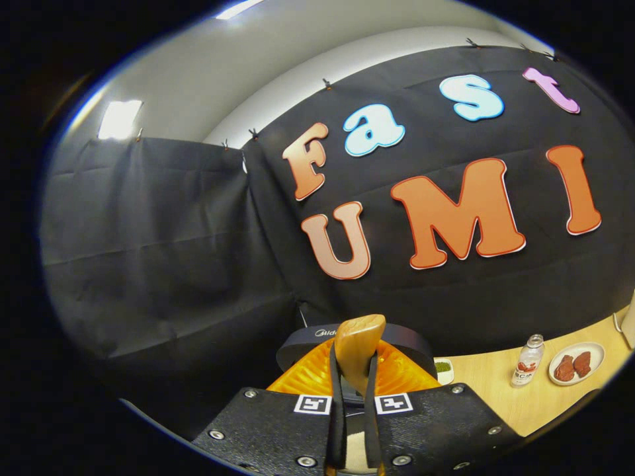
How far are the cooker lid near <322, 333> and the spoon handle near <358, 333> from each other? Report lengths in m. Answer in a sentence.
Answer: My estimate is 0.159 m.
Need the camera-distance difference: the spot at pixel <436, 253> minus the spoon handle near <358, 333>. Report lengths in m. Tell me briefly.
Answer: About 0.455 m.
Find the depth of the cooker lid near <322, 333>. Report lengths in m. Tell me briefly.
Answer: 0.248 m, roughly.
